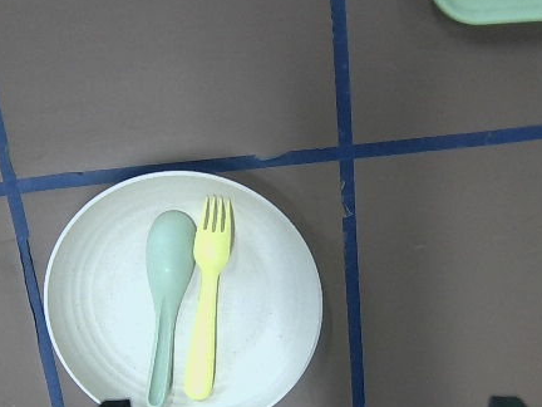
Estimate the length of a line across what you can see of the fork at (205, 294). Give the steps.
Actual span ≈ 15.7 cm
Opposite edges: (193, 398), (218, 197)
Apparent span = √((218 − 193)² + (398 − 197)²) = 203 px
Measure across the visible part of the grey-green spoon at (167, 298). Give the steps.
Actual span ≈ 15.1 cm
Opposite edges: (164, 404), (171, 210)
Apparent span = √((171 − 164)² + (404 − 210)²) = 194 px
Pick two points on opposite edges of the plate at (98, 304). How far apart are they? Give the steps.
Actual span ≈ 20.0 cm
Opposite edges: (58, 239), (308, 364)
Apparent span = √((308 − 58)² + (364 − 239)²) = 280 px
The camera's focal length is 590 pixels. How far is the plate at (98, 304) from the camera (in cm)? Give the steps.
Depth = focal length × actual span / apparent span = 590 × 20.0 / 280 = 42.1 cm
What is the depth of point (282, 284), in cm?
43.6
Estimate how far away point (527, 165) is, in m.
0.419
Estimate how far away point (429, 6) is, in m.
0.388
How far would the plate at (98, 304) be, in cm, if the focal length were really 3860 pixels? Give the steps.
Depth = focal length × actual span / apparent span = 3860 × 20.0 / 280 = 275.7 cm
